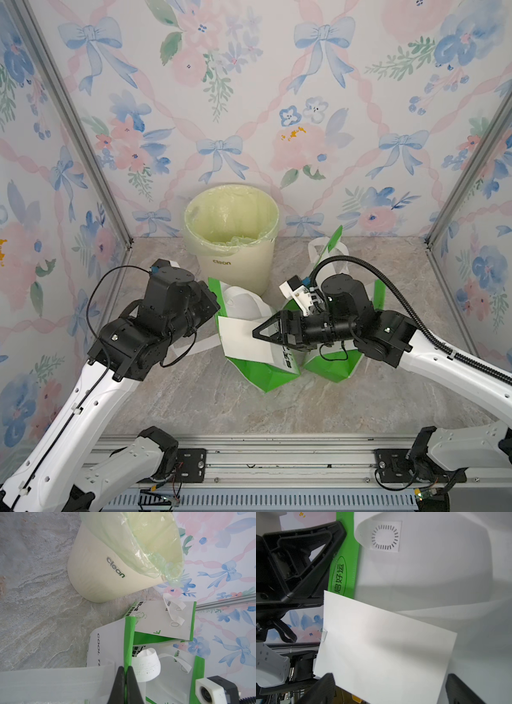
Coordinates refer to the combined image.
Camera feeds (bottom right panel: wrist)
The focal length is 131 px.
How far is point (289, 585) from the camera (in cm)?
12.6
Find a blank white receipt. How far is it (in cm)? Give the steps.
Position in the image: (386, 646)
Opposite edges: (364, 700), (392, 612)
Size in pixels = sqrt((392 - 364)**2 + (700 - 612)**2) = 92 px
Physical size ~ 8.5 cm
Depth = focal length * physical size / size in pixels = 131 * 8.5 / 92 = 12.1 cm
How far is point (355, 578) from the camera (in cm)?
13.1
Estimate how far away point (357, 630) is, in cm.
12.5
